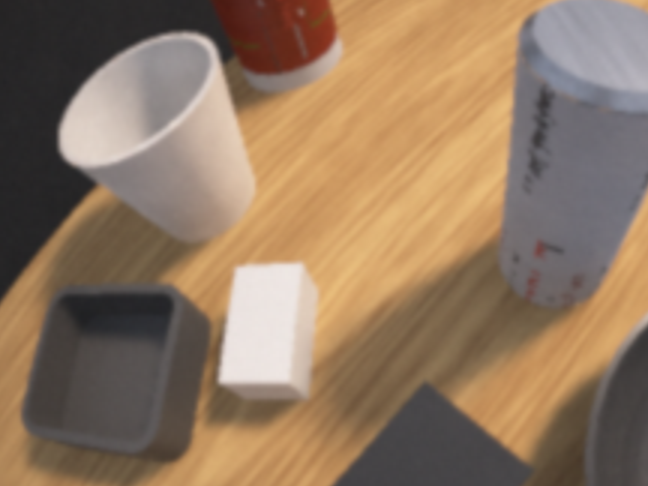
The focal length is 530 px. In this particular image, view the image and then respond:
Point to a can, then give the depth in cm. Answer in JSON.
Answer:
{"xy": [586, 139], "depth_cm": 13.1}

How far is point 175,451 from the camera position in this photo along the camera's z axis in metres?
0.23

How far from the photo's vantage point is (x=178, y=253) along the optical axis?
295 millimetres

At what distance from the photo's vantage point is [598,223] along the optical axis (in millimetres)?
161

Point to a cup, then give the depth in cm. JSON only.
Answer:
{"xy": [184, 157], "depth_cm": 23.1}

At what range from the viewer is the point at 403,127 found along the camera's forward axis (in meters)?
0.30

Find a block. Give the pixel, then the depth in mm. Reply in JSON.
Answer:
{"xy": [271, 331], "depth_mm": 222}

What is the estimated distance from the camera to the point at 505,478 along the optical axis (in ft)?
0.42

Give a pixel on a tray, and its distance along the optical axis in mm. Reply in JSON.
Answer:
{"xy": [118, 370], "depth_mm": 263}

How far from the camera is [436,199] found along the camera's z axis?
27.1 centimetres
